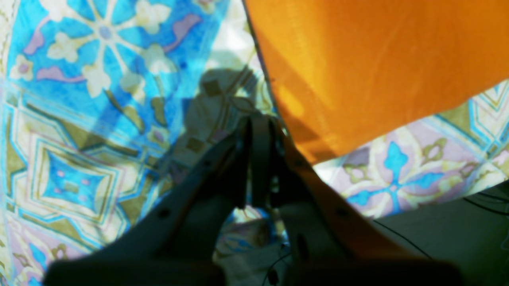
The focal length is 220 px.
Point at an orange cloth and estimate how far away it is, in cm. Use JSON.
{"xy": [377, 62], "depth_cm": 10.2}
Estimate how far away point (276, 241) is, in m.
0.154
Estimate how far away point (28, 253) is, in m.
0.158
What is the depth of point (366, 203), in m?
0.139
